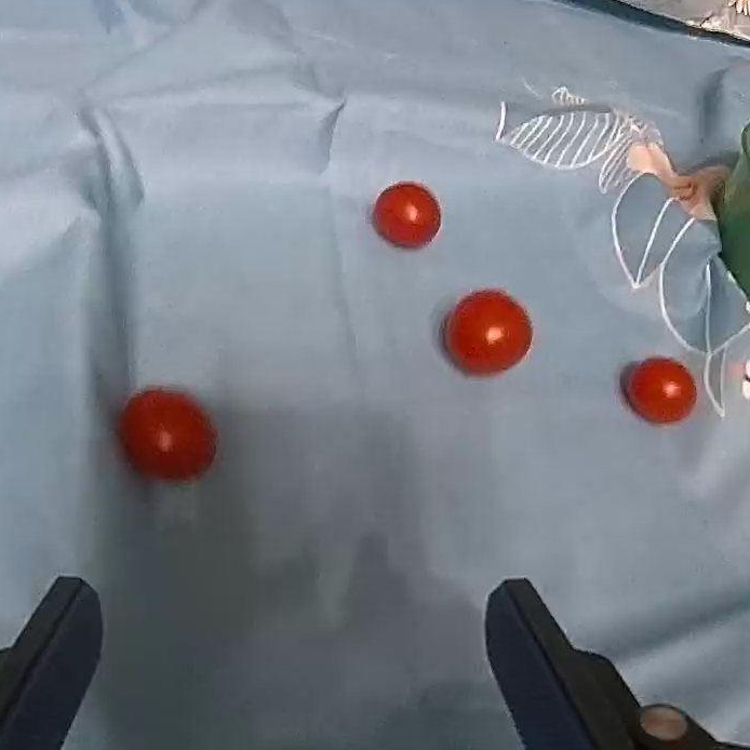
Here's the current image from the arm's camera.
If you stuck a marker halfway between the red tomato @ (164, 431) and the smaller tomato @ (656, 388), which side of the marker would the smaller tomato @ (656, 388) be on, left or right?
right
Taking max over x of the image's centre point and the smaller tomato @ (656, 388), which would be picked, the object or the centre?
the object
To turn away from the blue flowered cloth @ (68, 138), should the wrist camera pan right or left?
right
